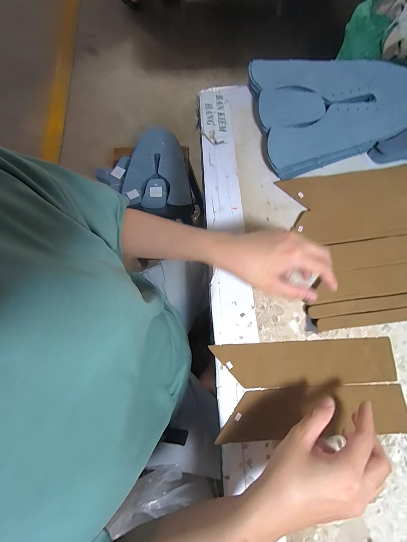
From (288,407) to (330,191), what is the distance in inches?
12.24

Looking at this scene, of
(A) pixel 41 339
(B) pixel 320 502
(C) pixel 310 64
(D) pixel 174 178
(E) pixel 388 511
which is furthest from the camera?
(D) pixel 174 178

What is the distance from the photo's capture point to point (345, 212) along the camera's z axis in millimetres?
341

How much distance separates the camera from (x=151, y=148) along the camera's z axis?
29.72 inches

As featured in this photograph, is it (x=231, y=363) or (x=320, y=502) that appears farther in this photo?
(x=231, y=363)

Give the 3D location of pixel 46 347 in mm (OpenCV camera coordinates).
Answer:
(-103, 50, 165)

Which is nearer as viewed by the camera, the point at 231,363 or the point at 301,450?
the point at 301,450

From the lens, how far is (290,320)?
326mm

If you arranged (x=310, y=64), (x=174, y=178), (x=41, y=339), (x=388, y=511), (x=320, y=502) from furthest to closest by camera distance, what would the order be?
1. (x=174, y=178)
2. (x=310, y=64)
3. (x=388, y=511)
4. (x=320, y=502)
5. (x=41, y=339)

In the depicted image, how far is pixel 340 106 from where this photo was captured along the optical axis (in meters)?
0.367

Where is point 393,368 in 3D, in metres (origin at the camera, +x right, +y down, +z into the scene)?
(0.248, 0.124, 0.304)

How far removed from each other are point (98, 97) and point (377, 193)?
1.806 m

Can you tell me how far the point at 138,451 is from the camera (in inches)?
8.75

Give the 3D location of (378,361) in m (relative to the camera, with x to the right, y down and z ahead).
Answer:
(0.230, 0.116, 0.306)

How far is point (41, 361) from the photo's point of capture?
6.37 inches

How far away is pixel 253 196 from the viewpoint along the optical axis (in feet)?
1.214

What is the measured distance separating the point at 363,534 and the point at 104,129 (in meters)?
1.835

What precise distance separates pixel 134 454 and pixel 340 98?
55.4 centimetres

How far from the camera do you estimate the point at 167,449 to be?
0.481m

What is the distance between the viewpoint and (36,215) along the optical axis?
18.4 centimetres

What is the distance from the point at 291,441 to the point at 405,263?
27.9 cm

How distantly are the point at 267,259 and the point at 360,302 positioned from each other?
0.169 m

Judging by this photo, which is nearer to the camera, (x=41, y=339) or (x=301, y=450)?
(x=41, y=339)
